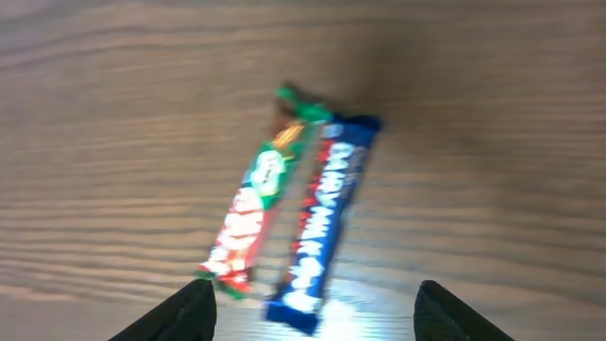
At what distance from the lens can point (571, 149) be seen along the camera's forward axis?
0.205 meters

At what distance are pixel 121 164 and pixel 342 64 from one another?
7.34 inches

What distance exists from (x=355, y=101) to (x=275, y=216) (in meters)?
0.097

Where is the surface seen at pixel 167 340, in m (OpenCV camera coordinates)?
(-0.027, 0.034, 0.068)

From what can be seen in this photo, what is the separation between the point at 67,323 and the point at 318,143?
249 millimetres

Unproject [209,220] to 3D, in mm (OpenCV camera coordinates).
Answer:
(-69, 37, 254)

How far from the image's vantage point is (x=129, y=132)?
27.1cm

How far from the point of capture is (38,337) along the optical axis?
28.2 centimetres

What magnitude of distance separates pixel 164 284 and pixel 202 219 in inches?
2.32

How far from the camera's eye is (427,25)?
227 millimetres

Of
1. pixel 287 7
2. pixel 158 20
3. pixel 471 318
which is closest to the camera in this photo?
pixel 471 318

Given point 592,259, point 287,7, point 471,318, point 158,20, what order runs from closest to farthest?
point 471,318
point 592,259
point 287,7
point 158,20

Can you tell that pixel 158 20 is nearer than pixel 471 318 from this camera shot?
No

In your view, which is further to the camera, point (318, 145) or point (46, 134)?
point (46, 134)

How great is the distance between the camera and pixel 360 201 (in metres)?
0.231

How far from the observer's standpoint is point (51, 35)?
292mm

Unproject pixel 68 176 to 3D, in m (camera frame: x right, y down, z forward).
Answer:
(-0.191, 0.005, 0.281)

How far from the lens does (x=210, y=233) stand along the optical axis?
9.96 inches

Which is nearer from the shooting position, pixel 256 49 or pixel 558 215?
pixel 558 215

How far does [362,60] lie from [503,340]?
0.205 meters

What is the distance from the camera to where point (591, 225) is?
0.659 ft

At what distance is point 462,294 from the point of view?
0.215 metres

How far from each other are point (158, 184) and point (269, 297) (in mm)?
120
